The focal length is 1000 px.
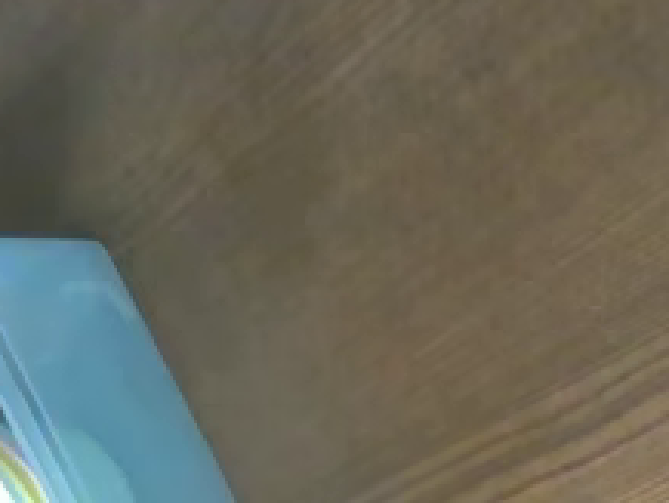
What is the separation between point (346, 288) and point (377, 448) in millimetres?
66

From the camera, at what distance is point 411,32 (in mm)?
385

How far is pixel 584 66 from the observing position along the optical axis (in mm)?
351

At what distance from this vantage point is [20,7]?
0.487 metres

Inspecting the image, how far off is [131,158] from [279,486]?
0.514ft

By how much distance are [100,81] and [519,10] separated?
0.198 meters

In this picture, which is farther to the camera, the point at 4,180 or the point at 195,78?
the point at 4,180

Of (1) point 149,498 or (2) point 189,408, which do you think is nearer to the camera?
(1) point 149,498

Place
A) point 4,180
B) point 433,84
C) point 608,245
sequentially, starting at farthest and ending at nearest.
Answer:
point 4,180
point 433,84
point 608,245

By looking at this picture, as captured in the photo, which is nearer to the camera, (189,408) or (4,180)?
(189,408)

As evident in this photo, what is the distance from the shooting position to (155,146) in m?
0.452

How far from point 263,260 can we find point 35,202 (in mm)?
127

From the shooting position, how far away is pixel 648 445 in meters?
0.347

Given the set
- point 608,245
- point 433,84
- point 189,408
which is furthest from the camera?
point 189,408

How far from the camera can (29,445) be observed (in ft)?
1.206

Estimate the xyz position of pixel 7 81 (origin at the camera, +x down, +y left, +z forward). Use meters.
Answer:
(-0.078, 0.147, 0.494)

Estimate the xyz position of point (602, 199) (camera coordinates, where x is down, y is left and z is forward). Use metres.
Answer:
(-0.019, -0.097, 0.351)

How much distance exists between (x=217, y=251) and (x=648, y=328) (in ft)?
0.617

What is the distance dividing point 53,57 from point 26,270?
11.3cm

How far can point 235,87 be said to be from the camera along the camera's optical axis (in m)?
0.429

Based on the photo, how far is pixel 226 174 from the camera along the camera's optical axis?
0.434m

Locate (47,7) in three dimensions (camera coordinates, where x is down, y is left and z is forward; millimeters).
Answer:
(-109, 125, 478)

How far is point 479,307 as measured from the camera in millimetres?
378
